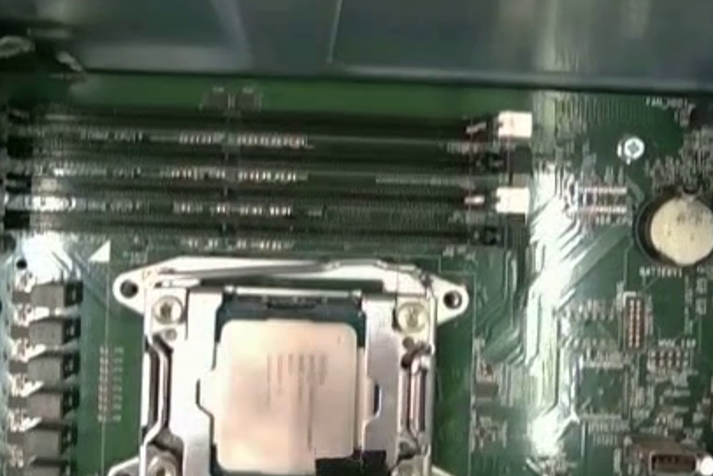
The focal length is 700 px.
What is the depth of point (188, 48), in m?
0.187
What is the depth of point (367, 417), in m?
0.196
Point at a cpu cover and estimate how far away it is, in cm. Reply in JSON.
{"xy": [162, 376], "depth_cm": 19.7}
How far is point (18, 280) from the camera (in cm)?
20.2
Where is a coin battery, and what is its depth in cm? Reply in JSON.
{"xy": [680, 229], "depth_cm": 20.0}
